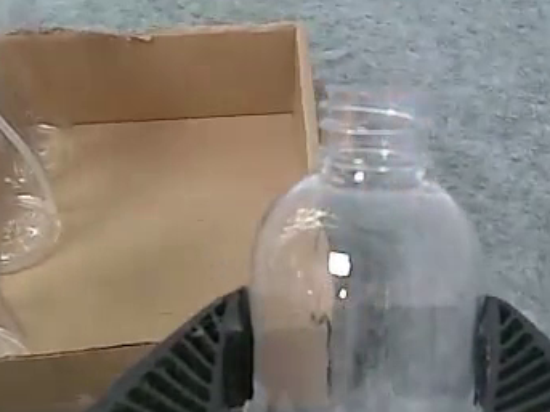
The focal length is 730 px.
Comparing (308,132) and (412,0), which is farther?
(412,0)

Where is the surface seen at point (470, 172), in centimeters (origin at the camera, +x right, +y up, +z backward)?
(7.1, 1.2, -25.9)

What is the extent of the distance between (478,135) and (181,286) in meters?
0.123

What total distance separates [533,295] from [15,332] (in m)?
0.161

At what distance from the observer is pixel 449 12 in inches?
12.30

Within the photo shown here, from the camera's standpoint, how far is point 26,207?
0.261 meters

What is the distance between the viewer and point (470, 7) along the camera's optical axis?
1.029 ft

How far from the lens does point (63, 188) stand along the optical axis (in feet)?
0.885

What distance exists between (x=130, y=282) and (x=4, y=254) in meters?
0.044

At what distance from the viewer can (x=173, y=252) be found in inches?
9.75

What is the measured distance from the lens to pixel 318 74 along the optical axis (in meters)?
0.295

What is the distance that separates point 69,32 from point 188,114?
51 mm

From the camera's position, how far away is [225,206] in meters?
0.257

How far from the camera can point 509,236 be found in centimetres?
24.1

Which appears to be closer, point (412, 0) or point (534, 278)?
point (534, 278)

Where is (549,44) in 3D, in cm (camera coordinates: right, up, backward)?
(11.6, 6.9, -29.5)

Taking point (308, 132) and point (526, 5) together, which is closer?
point (308, 132)

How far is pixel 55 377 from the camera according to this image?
0.190 meters

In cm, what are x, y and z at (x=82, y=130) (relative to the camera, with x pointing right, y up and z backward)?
(-7.3, 2.9, -28.6)

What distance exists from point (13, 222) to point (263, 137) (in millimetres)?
90
